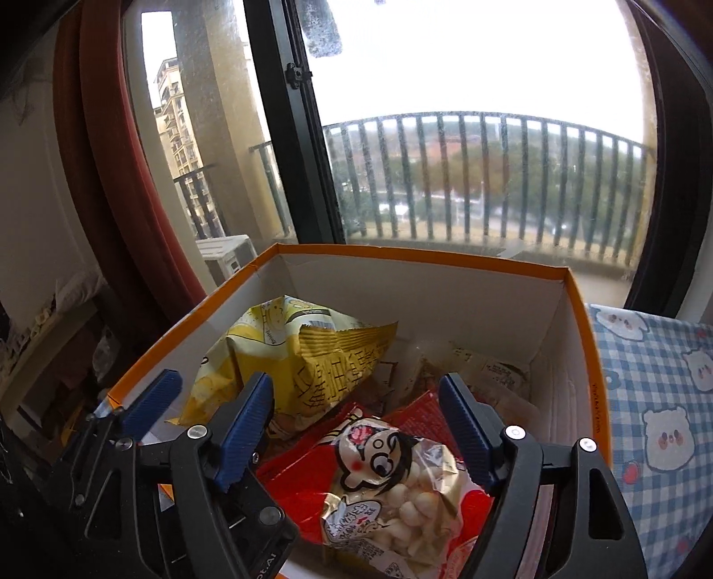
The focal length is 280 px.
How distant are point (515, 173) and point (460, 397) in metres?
0.477

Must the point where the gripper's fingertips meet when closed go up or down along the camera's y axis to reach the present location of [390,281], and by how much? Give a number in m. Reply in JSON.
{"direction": "up", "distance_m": 0.058}

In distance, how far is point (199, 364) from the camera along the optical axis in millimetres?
206

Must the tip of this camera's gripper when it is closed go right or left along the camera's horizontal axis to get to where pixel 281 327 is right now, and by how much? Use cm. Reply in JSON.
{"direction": "left", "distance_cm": 4.9}

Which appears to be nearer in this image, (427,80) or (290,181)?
(427,80)

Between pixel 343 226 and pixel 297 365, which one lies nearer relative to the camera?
pixel 297 365

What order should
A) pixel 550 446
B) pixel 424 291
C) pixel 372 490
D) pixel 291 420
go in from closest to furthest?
pixel 550 446
pixel 372 490
pixel 291 420
pixel 424 291

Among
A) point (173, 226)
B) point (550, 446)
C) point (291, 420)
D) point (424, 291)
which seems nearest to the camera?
point (550, 446)

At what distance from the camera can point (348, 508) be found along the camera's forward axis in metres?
0.101

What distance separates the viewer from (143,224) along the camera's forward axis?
0.520 metres

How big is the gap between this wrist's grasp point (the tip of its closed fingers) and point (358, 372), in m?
0.039

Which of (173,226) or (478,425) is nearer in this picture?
(478,425)

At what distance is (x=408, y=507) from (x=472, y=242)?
523mm

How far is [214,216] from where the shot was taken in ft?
7.295

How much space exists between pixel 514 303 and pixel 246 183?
7.671ft

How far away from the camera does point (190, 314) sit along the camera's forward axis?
196 millimetres

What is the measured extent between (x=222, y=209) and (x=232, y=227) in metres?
0.200

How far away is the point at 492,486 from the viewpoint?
57 millimetres

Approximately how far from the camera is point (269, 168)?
2.092 meters

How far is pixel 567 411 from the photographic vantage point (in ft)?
0.389

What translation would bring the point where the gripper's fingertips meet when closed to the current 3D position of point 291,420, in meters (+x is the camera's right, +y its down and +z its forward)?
(-0.036, 0.026, 0.007)

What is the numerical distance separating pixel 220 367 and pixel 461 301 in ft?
0.625

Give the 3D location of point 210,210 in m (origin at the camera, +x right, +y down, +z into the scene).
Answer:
(-1.334, -0.874, 2.173)

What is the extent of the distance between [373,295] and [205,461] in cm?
21.7

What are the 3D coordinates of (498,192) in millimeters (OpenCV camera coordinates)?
(268, -210, 429)

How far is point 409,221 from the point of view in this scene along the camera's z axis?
0.549 metres

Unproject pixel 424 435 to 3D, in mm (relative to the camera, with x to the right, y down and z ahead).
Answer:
(43, 81, 152)
